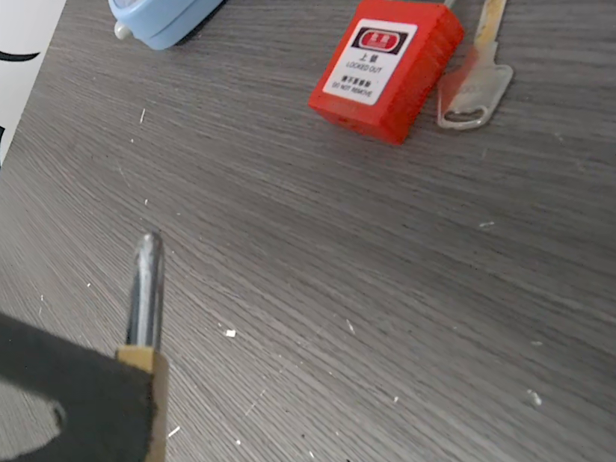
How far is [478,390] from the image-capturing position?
184 mm

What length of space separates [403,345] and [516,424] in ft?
0.130

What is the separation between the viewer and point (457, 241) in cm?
20.2

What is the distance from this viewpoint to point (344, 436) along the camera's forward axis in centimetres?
20.1

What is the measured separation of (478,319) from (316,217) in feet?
0.248

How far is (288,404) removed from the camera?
0.711ft

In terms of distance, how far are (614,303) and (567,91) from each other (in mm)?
66

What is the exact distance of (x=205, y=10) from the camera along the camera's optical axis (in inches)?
12.46

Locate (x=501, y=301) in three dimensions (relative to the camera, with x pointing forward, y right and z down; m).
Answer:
(0.190, 0.057, 0.022)

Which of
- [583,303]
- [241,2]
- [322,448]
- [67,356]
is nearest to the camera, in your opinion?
[67,356]

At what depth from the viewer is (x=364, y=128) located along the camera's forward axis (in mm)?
223

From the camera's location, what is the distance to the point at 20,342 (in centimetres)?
7.2

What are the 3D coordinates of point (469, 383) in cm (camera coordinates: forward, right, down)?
(18.6, 4.8, 4.6)

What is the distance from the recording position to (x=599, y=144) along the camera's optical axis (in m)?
0.190

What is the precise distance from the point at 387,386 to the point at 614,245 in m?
0.076

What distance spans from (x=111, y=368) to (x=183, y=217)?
21.8cm

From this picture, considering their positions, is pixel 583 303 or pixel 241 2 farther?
pixel 241 2

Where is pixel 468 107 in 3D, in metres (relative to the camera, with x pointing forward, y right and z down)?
(0.214, 0.053, -0.041)

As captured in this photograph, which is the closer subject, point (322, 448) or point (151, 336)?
point (151, 336)

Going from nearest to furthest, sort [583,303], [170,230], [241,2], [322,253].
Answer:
[583,303]
[322,253]
[170,230]
[241,2]

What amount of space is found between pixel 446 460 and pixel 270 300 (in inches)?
3.56

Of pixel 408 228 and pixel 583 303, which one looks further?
pixel 408 228

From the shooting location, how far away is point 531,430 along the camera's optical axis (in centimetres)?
17.4
